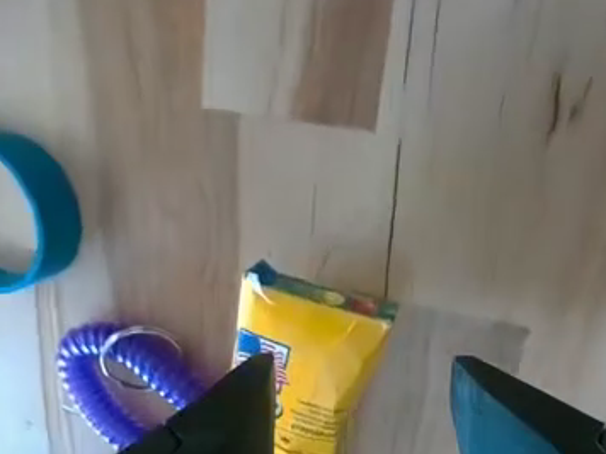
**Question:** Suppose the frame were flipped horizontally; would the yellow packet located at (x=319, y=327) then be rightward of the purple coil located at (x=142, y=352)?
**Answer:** No

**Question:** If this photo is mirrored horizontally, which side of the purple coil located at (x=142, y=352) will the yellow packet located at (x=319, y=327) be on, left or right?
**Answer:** Left

